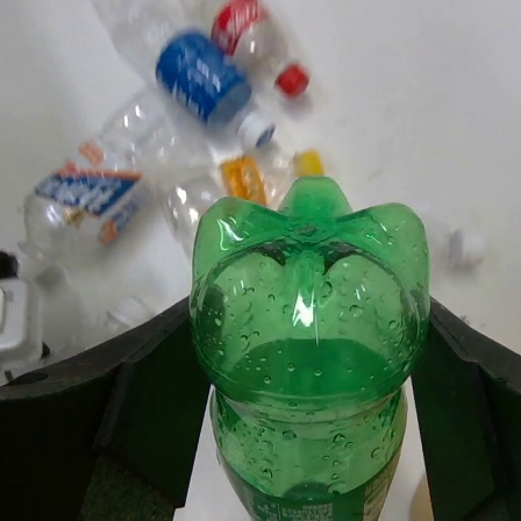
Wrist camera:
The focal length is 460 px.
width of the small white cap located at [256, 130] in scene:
1.3 inches
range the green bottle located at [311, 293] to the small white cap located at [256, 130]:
13.7 inches
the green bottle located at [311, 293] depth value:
3.7 inches
